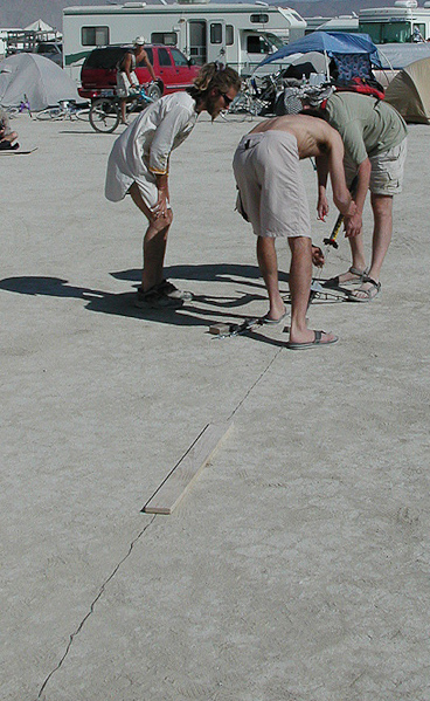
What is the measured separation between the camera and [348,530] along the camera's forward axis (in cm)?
333

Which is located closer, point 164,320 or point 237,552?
point 237,552

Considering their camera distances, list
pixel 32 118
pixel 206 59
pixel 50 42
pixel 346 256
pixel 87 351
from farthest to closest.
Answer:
pixel 50 42 → pixel 206 59 → pixel 32 118 → pixel 346 256 → pixel 87 351

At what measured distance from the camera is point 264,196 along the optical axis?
5346mm

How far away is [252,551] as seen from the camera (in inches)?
126

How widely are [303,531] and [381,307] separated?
3053 millimetres

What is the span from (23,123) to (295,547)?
790 inches

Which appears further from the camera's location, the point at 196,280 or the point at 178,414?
the point at 196,280

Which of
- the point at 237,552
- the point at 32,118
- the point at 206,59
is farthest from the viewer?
the point at 206,59

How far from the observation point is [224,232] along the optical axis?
8.65m

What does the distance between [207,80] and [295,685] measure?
3814 millimetres

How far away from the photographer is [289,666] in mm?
2619

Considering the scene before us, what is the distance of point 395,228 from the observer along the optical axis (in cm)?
878

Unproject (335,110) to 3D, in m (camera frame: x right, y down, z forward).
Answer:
(0.72, -1.43, 5.74)

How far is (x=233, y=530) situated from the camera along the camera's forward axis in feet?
11.0

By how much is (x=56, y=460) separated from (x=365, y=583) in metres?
1.48

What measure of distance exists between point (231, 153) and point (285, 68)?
10.9 m

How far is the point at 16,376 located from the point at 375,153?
2.88 metres

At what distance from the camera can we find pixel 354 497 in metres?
3.58

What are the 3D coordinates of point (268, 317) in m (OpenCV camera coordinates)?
(0.32, -0.20, 5.79)

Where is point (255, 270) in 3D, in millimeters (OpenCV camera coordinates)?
(304, -600, 7283)

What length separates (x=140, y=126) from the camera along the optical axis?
5.92 meters
